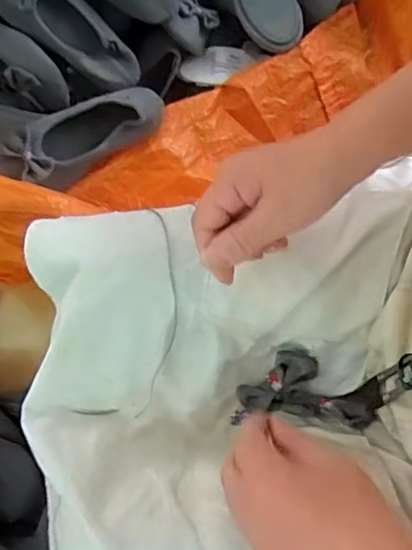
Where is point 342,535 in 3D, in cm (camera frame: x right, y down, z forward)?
(7.4, 14.1, 31.5)

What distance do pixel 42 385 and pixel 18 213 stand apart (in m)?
0.272

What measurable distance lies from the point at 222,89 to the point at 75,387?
1.736 feet

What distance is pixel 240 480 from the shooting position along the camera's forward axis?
36.2cm

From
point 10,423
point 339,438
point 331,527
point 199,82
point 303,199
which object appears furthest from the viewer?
point 199,82

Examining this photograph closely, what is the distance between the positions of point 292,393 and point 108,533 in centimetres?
19.0

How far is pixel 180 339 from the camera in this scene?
0.475m

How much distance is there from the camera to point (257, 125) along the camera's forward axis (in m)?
0.887

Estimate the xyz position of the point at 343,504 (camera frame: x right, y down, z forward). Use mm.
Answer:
(77, 128, 324)

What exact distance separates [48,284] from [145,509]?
7.83 inches

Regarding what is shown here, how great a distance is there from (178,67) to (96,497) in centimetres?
69.5

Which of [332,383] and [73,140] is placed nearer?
[332,383]

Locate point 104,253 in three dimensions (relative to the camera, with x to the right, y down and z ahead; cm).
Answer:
(-8.1, -1.7, 47.0)

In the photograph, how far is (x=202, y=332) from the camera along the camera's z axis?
1.538 feet

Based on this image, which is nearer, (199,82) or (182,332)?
(182,332)

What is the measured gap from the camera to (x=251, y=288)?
451mm

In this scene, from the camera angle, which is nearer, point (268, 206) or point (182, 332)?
point (268, 206)

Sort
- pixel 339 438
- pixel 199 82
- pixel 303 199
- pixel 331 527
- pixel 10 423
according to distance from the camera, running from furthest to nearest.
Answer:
pixel 199 82 → pixel 10 423 → pixel 339 438 → pixel 303 199 → pixel 331 527

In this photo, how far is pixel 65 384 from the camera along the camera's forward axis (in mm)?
491

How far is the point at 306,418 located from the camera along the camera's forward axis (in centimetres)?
50.1

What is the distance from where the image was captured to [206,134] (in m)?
0.863

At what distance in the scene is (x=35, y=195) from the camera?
68.7 centimetres

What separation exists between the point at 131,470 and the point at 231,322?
0.459 ft
